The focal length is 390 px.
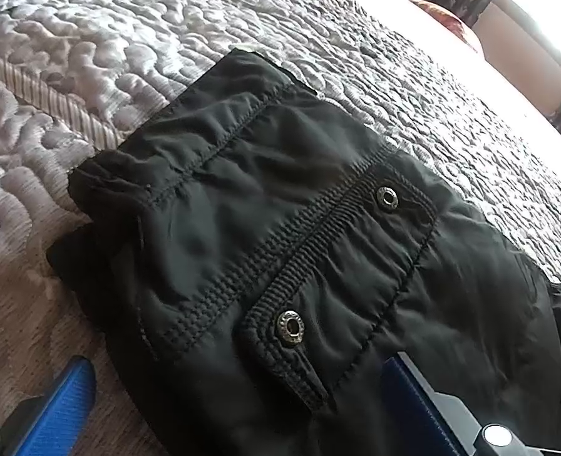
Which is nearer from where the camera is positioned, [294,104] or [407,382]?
[407,382]

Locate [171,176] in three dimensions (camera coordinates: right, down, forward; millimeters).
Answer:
(-38, -19, 131)

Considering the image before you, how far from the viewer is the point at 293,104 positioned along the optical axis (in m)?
0.19

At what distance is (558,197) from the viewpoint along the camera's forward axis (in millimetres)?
530

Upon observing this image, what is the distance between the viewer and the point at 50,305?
0.420 ft

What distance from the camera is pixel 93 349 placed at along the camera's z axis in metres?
0.13

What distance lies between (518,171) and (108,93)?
19.61 inches

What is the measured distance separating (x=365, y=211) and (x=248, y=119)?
2.66 inches

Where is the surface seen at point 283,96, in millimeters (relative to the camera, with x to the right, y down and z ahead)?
(3, -69, 193)

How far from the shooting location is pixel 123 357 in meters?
0.12

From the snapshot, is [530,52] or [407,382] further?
[530,52]

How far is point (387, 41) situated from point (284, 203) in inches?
18.88

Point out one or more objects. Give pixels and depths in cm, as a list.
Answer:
- pants (300, 299): 13.6 cm

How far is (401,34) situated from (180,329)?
718 millimetres

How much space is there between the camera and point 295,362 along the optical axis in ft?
0.40

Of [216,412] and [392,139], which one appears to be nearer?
[216,412]

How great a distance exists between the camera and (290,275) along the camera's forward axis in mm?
140

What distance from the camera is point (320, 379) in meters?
0.13
